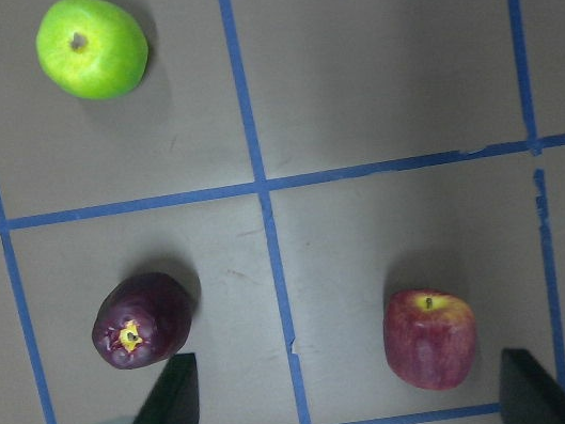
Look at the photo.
From where this photo was taken, how far away is the dark purple apple located at (141, 326)? Reply in plain English.
It's about 38.1 cm away.

What's the actual width across the red apple located at (428, 324)? Reply in plain English.
About 7.1 cm.

How distant is the dark purple apple located at (141, 326) from the green apple located at (92, 46)? Reply in plain English.
My estimate is 21.3 cm.

How much distance separates the camera from the red apple located at (428, 324)? Reply in plain English.
Estimated at 38.2 cm.

